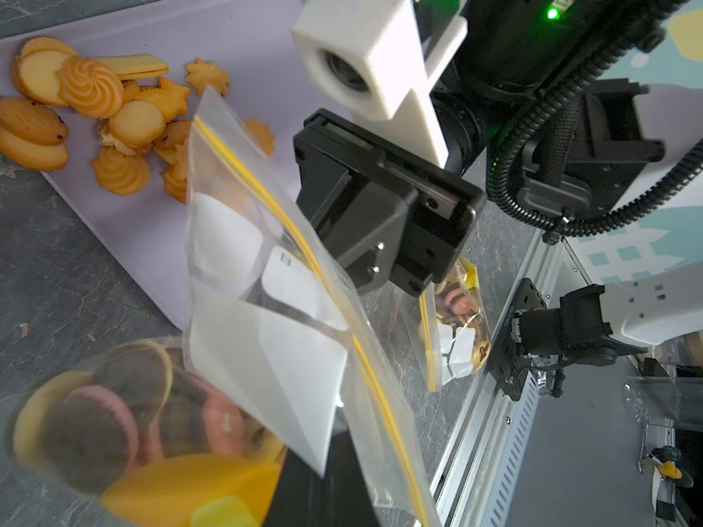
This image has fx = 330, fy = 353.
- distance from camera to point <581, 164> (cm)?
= 19.1
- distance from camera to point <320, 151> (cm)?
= 15.8
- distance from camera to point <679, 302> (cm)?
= 37.8
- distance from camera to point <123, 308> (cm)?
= 23.8
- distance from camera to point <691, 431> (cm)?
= 86.1
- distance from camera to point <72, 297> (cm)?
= 22.0
